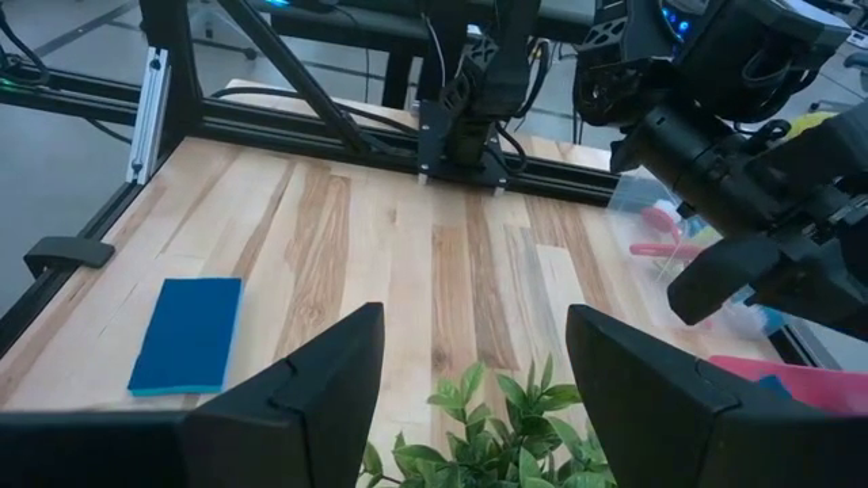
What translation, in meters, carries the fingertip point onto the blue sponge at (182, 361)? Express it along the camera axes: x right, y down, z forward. (-0.208, 0.073, 0.233)
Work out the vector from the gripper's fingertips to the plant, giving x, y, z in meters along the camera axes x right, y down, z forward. (0.025, 0.093, 0.118)
